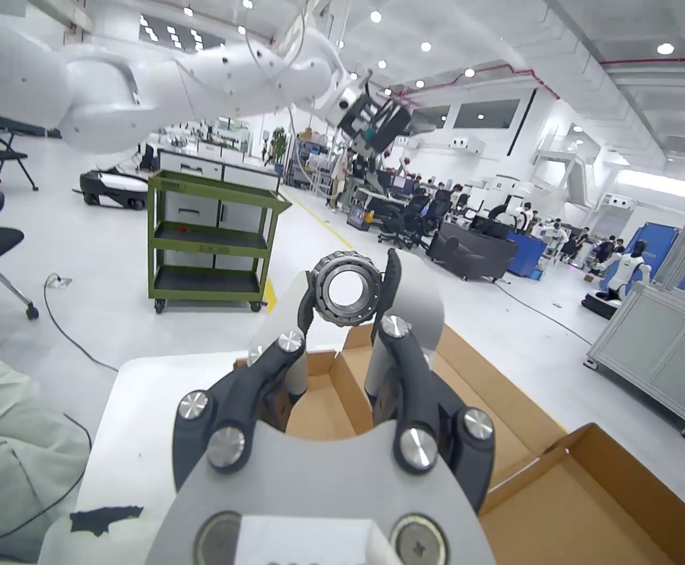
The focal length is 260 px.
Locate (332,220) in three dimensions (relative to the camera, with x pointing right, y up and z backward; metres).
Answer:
(-0.019, 0.947, -4.643)

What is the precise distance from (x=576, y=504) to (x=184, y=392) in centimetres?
59.9

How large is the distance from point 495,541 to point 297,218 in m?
4.153

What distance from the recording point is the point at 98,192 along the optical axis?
2627 mm

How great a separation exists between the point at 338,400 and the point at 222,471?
0.510 metres

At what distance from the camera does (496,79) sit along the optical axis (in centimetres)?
502.4

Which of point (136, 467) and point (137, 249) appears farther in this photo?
point (137, 249)

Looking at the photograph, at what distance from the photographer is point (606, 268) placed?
4.876 m

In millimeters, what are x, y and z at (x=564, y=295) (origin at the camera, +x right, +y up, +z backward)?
(4140, -397, -4304)

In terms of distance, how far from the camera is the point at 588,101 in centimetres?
390.7

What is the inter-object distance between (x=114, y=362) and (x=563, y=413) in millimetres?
2536

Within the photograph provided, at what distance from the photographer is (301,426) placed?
45.2 centimetres

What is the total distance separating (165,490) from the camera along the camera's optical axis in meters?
0.329

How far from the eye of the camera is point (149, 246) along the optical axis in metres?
1.335

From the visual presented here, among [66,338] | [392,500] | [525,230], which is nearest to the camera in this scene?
[392,500]

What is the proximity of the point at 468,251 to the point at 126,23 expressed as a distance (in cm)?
844.9

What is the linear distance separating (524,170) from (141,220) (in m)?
6.713

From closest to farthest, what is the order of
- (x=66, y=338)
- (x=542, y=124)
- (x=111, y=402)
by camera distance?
1. (x=111, y=402)
2. (x=66, y=338)
3. (x=542, y=124)

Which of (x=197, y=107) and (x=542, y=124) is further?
(x=542, y=124)

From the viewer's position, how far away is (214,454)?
5.6cm

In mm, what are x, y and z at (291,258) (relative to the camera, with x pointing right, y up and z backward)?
(-432, 155, -2672)

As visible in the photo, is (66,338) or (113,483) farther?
(66,338)

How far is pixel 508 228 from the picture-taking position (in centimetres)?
343.9
